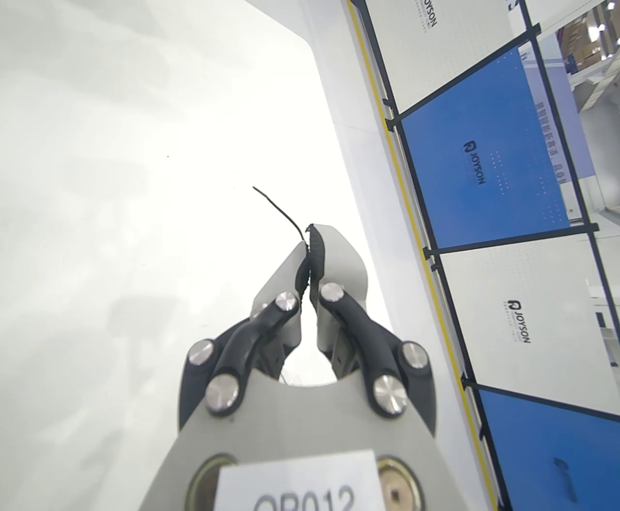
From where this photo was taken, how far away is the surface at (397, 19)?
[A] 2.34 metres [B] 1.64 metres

[B]

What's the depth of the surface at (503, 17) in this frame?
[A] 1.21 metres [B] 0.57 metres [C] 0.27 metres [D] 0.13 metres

[A]

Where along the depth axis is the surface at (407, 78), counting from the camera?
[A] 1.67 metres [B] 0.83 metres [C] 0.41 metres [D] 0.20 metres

[A]

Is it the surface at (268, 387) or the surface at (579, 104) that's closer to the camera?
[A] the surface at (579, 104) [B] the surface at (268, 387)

[B]

